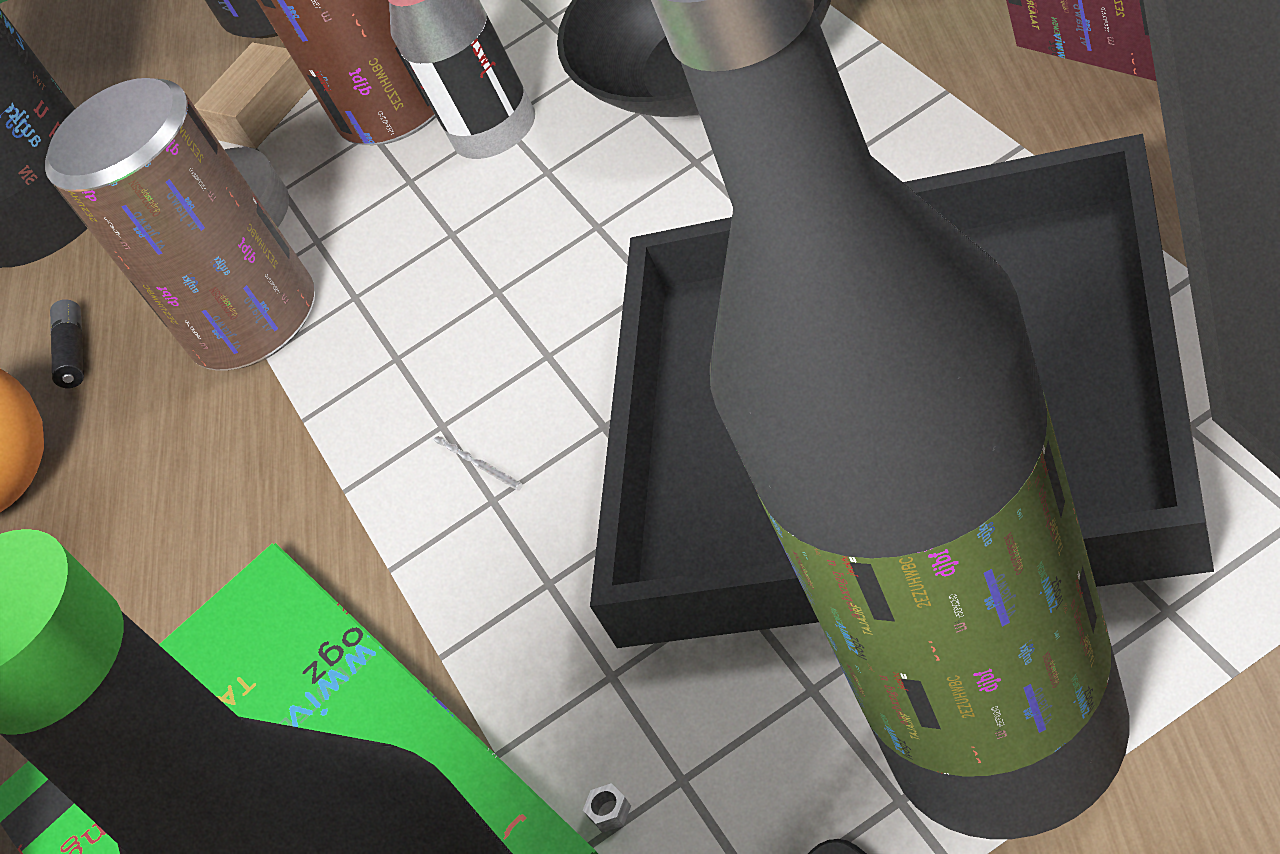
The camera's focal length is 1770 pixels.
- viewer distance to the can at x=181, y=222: 73.1 cm
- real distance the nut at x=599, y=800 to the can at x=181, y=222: 31.0 cm
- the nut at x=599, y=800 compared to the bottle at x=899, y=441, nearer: The bottle
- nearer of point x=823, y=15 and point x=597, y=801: Point x=597, y=801
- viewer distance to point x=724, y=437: 66.7 cm
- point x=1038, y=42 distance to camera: 74.3 cm
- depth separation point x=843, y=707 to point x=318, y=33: 23.5 cm
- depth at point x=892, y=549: 42.1 cm
